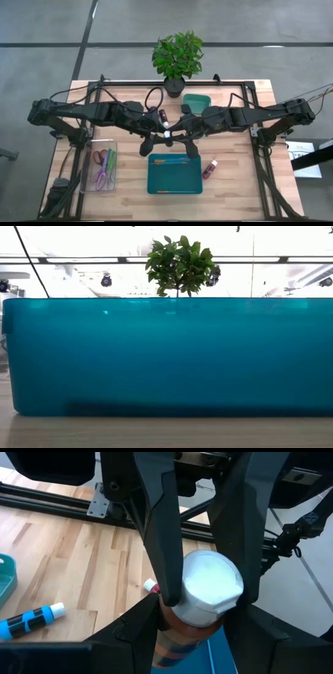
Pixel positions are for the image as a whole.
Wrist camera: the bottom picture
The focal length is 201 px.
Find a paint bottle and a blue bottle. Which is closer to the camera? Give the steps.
Paint bottle: at (211, 584), depth ≈ 7.7 cm
Blue bottle: at (28, 619), depth ≈ 34.0 cm
Depths: 7.7 < 34.0
Answer: paint bottle
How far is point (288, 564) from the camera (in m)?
2.276
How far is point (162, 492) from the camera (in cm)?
7.8
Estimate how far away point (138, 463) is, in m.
0.078
